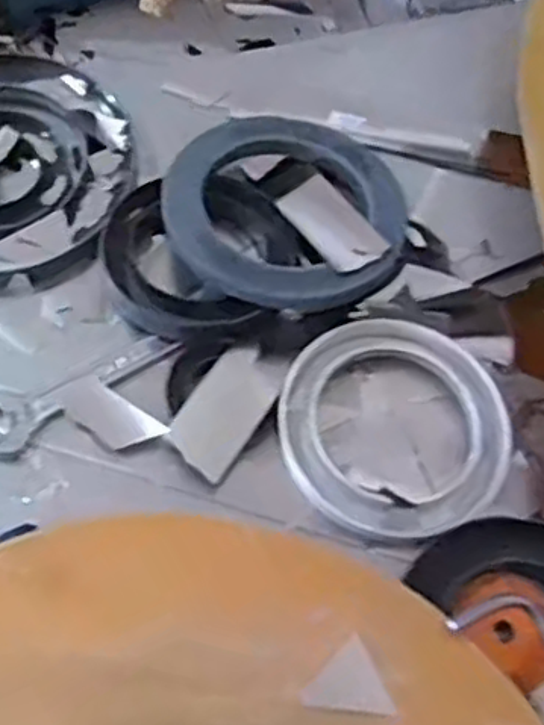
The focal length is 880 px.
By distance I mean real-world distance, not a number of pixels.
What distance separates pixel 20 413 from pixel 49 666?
155 millimetres

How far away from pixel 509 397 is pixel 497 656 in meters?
0.16

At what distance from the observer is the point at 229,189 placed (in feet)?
1.95

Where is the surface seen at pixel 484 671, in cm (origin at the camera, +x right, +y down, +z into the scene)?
(9.7, 14.2, 42.6)

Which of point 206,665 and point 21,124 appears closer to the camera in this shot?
point 206,665

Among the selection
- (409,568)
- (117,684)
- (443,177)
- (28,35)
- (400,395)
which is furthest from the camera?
(28,35)

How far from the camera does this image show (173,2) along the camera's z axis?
5.134 ft

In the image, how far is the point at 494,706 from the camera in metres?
0.41

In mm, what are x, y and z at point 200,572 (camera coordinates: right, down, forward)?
(-35, 101, 434)

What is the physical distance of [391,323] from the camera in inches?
21.98

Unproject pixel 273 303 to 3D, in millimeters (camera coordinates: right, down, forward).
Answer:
(1, -37, 544)

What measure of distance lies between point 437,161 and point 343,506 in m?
0.26

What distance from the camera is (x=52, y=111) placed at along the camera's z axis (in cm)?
60.2

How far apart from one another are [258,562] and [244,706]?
0.06m

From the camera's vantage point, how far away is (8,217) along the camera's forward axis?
573 mm

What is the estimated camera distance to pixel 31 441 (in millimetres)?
511

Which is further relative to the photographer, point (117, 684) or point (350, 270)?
point (350, 270)

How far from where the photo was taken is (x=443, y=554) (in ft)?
1.63

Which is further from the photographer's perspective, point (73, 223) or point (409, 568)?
point (73, 223)

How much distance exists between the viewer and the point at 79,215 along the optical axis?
1.913ft

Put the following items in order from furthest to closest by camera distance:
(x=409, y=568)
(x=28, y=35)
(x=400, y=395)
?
(x=28, y=35) > (x=400, y=395) > (x=409, y=568)

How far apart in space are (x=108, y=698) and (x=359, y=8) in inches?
65.09

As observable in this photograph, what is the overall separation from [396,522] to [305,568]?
0.270 feet
